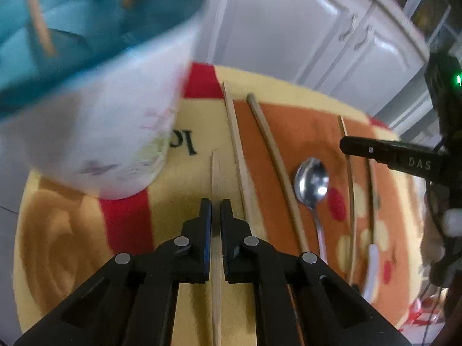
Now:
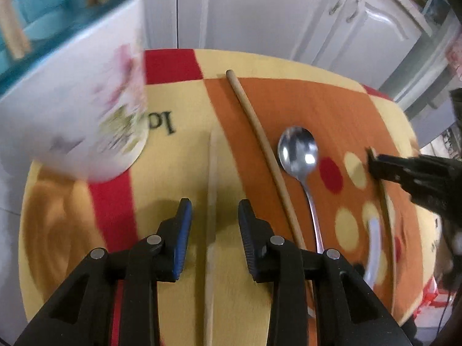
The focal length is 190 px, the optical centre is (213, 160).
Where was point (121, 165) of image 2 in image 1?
[141, 184]
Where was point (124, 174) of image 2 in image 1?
[141, 193]
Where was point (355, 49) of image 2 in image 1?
[358, 76]
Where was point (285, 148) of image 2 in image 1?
[301, 179]
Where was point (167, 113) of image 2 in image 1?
[188, 133]
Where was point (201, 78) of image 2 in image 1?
[222, 98]
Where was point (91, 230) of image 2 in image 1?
[102, 249]
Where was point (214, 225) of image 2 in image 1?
hidden
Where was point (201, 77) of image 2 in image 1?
[222, 97]
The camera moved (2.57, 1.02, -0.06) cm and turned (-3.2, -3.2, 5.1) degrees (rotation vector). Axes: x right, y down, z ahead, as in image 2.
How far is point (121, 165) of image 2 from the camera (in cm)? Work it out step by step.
Match in image 1: (141, 184)
Lens distortion: too large to triangulate
Depth ≈ 12.5 cm
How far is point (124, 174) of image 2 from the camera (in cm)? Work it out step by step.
Match in image 1: (141, 193)
Lens distortion: too large to triangulate
Depth ≈ 13.5 cm
